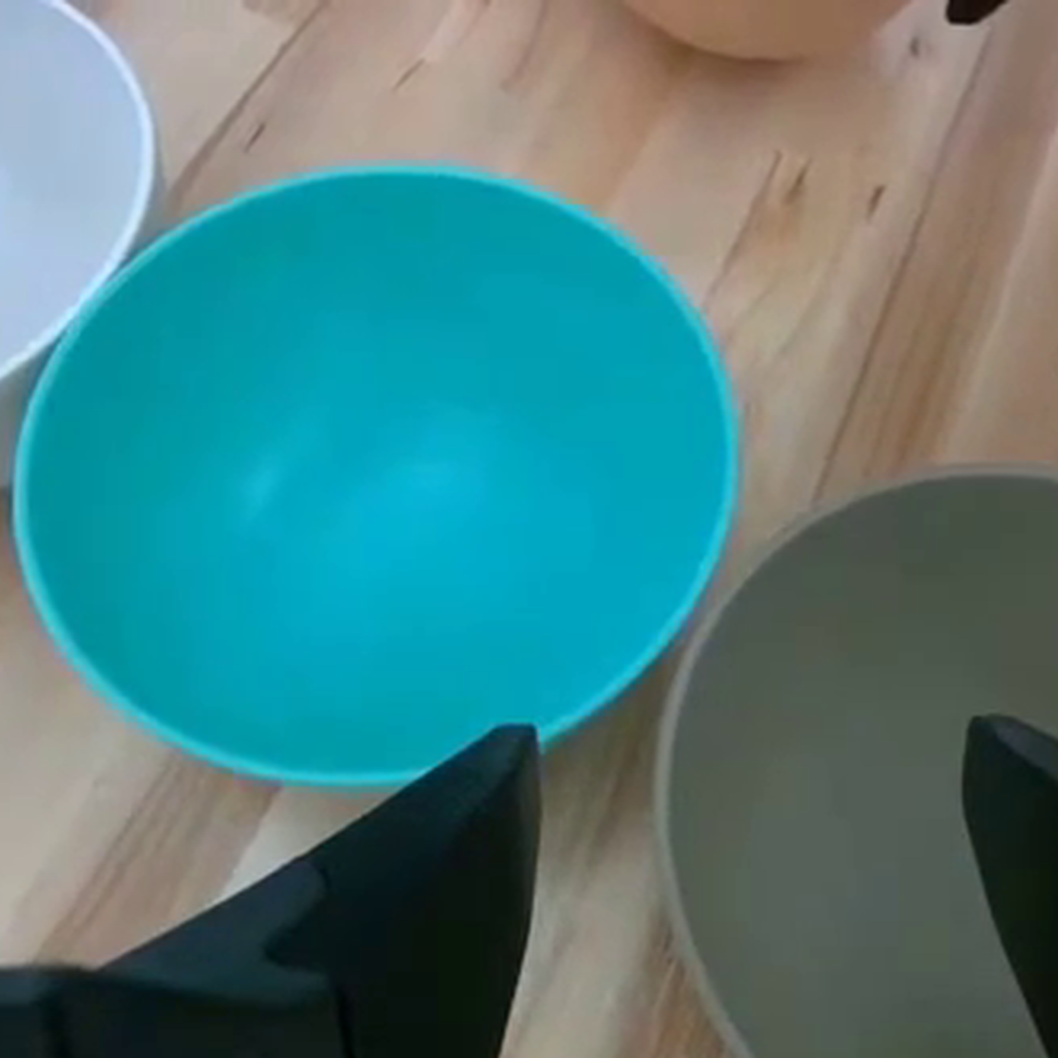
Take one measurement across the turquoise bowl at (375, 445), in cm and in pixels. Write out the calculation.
True size: about 14.8 cm
Opposite edges: (17, 476), (733, 476)
Size in pixels = 733 - 17 = 716 px
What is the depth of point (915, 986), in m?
0.233
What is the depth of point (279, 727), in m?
0.228
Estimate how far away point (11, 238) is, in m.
0.299
